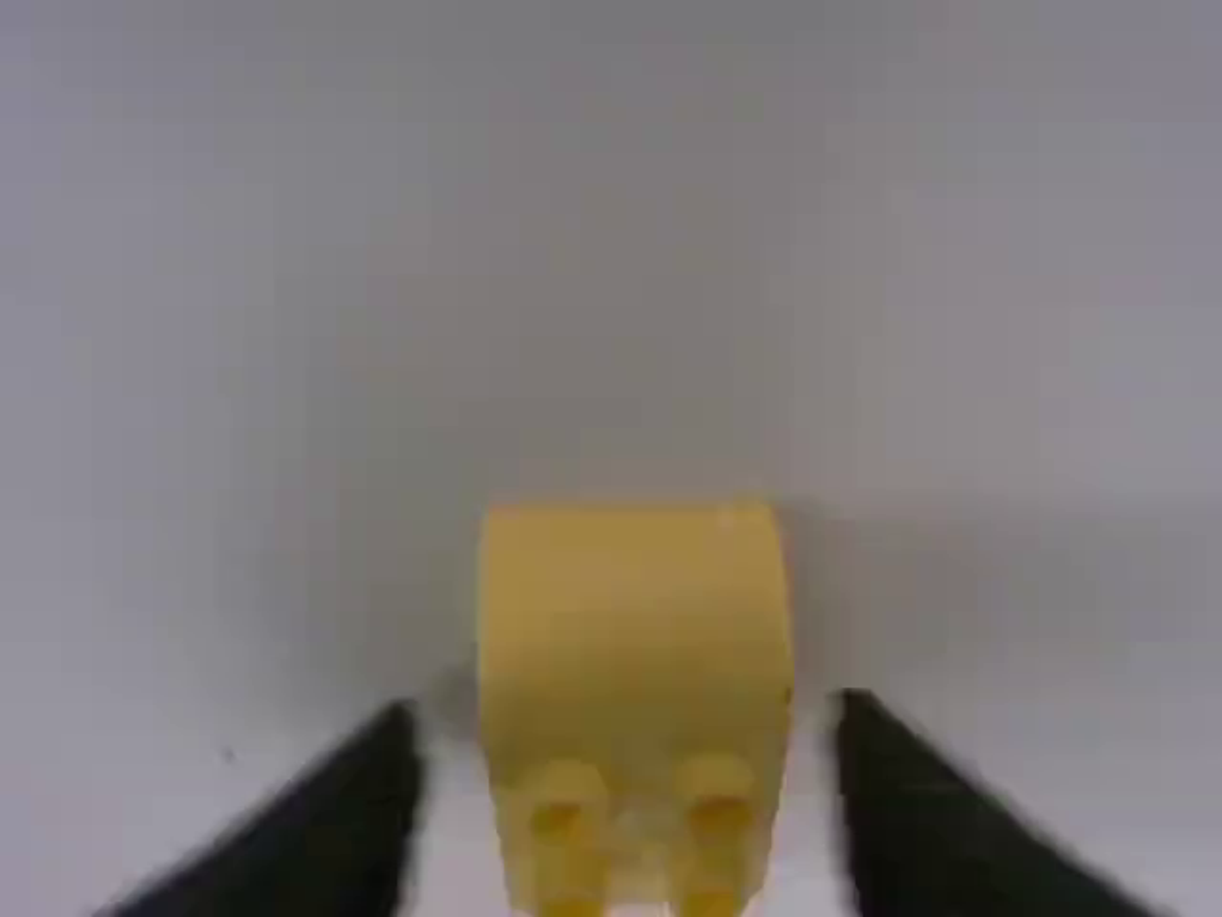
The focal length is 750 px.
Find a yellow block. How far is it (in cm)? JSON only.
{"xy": [634, 639], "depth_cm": 7.4}
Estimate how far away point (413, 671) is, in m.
0.101
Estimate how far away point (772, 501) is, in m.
0.089
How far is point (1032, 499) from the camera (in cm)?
9.1
